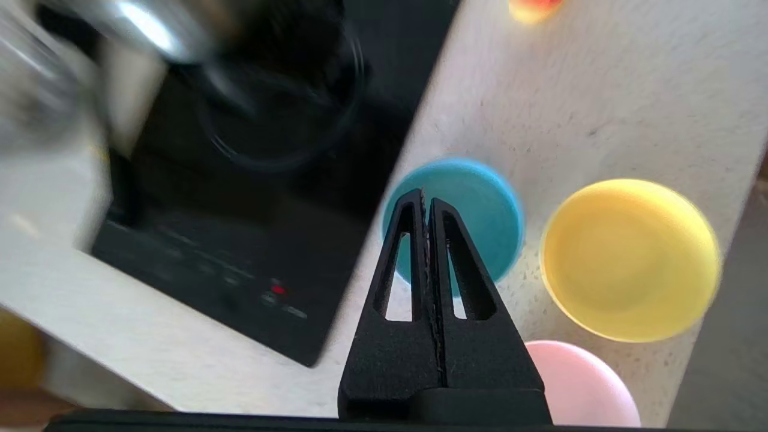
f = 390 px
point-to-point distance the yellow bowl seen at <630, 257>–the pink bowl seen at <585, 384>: 111 millimeters.
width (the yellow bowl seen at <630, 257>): 125 millimeters.
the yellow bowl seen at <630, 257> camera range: 325 millimeters.
